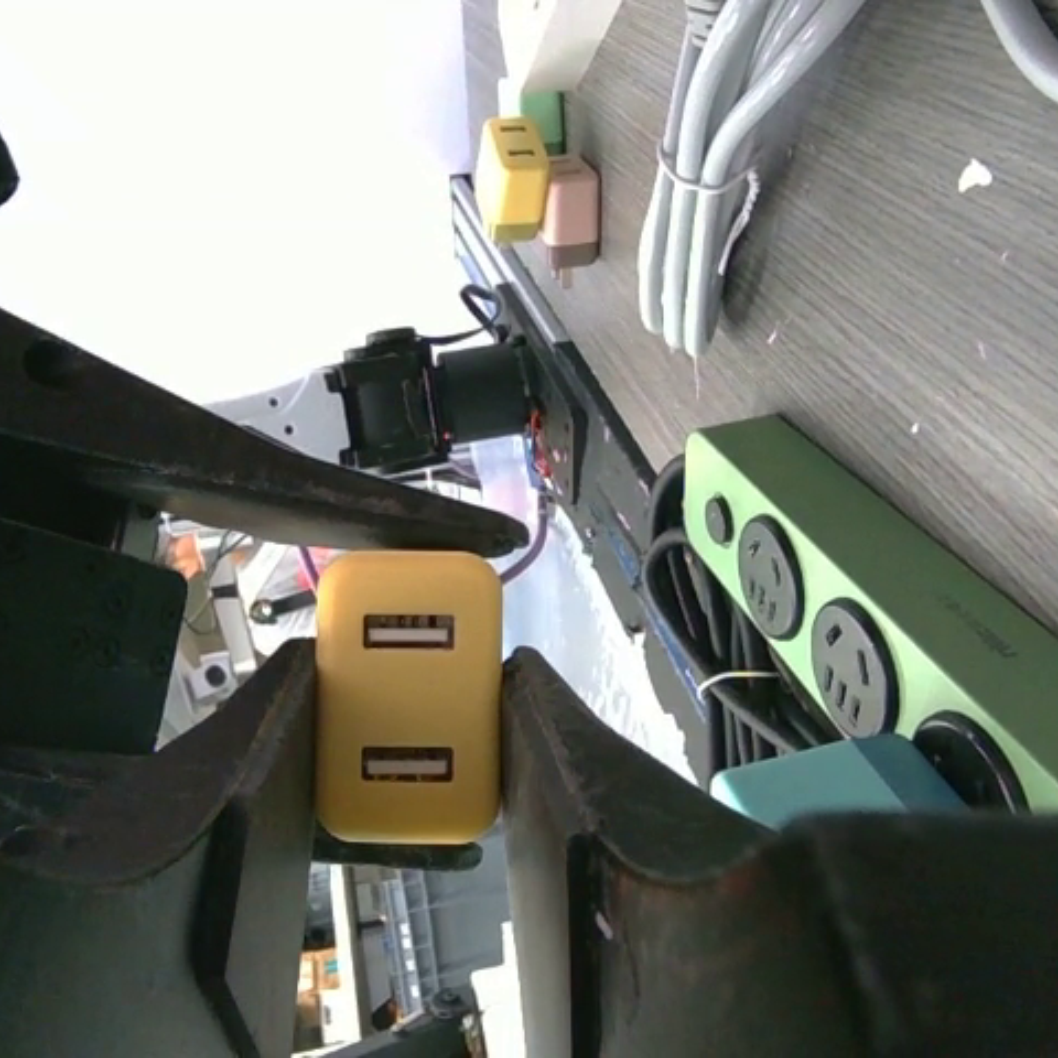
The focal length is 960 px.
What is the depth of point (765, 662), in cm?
33.1
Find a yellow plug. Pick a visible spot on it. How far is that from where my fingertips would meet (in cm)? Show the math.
Where the fingertips would meet: at (407, 657), depth ~ 14.9 cm
Yellow plug: at (512, 155), depth ~ 44.9 cm
Forward = object depth - fingertip depth = 44.9 - 14.9 = 30.0 cm
Right of the fingertips ~ 4.3 cm
Down from the fingertips ~ -20.0 cm
Total distance = sqrt(forward**2 + right**2 + down**2) = sqrt(30.0**2 + 4.3**2 + (-20.0)**2) = 36.3 cm
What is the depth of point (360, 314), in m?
0.929
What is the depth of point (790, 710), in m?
0.324
